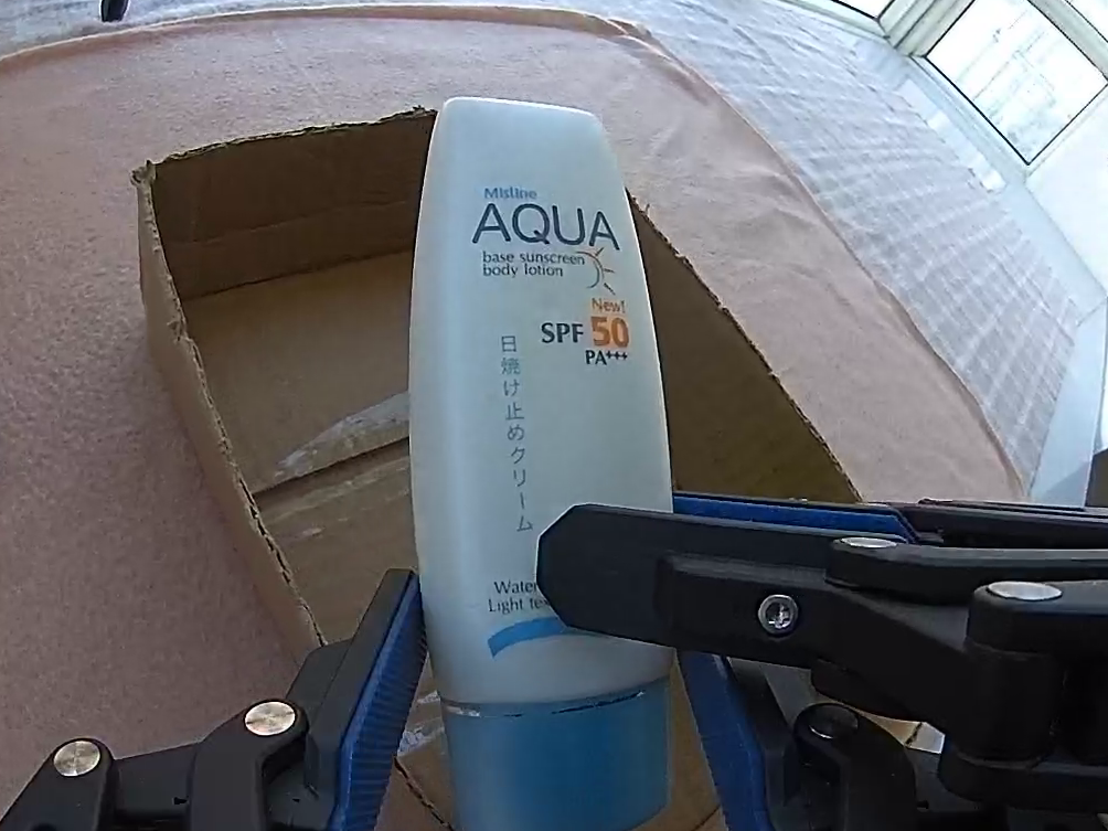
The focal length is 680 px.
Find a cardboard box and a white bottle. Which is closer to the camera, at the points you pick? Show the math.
Cardboard box: at (277, 246), depth ≈ 22.2 cm
White bottle: at (535, 366), depth ≈ 11.5 cm
Depths: 11.5 < 22.2
Closer: white bottle
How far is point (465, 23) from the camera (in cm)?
40.6
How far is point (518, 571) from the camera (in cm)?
10.6
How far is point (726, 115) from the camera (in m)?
0.490
